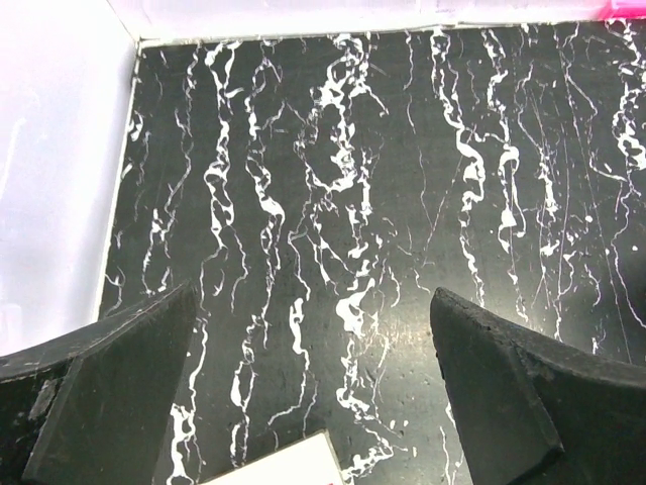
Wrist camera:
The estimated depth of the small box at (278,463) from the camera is 31.6 centimeters.
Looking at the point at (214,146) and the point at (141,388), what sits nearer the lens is the point at (141,388).
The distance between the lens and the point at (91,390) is 8.2 centimeters.
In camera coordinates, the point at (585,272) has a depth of 38.0 centimeters.
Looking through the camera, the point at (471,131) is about 43.6 centimeters away.
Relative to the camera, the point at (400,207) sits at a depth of 41.4 centimeters.
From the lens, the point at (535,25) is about 47.4 centimeters away.
